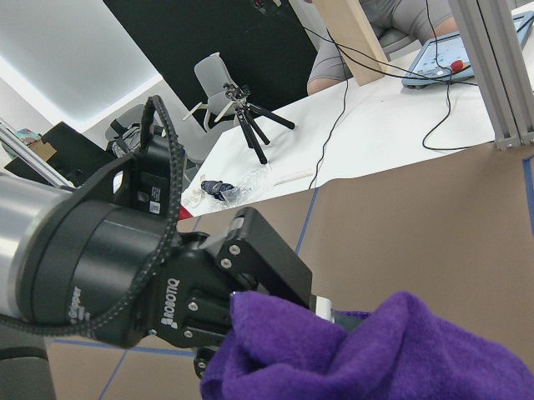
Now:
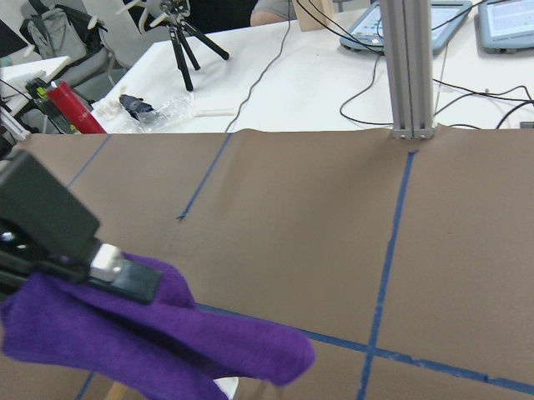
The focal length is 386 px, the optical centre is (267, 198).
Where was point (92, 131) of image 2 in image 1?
[182, 217]
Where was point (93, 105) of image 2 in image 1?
[179, 196]
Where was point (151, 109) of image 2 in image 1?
[232, 187]
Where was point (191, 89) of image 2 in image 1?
[265, 162]
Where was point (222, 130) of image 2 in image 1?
[306, 188]
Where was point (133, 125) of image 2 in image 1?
[219, 205]
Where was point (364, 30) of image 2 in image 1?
[424, 67]
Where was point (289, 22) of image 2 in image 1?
[346, 81]
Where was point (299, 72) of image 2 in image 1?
[369, 121]
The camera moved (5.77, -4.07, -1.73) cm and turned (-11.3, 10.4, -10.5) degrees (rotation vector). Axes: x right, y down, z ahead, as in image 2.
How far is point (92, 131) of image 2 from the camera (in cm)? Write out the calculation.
In image 1: (182, 217)
Lens distortion: small
With the camera's turn undone = (182, 217) rotated by (11.3, -10.4, 10.5) degrees = (108, 116)
Disparity in x = 108 - 92 = 16 px
Pixels from centre = 108 - 267 = -159 px
Depth = (focal length · move right - pixels from centre · move ahead) / disparity = (386 · 5.77 - (-159) · (-1.73)) / 16 = (2227.22 - 275.07) / 16 = 1952.15 / 16 = 122.0 cm
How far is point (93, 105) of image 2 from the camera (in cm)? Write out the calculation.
In image 1: (179, 196)
Lens distortion: small
With the camera's turn undone = (179, 196) rotated by (11.3, -10.4, 10.5) degrees = (107, 92)
Disparity in x = 107 - 93 = 14 px
Pixels from centre = 107 - 267 = -160 px
Depth = (focal length · move right - pixels from centre · move ahead) / disparity = (386 · 5.77 - (-160) · (-1.73)) / 14 = (2227.22 - 276.8) / 14 = 1950.42 / 14 = 139.3 cm
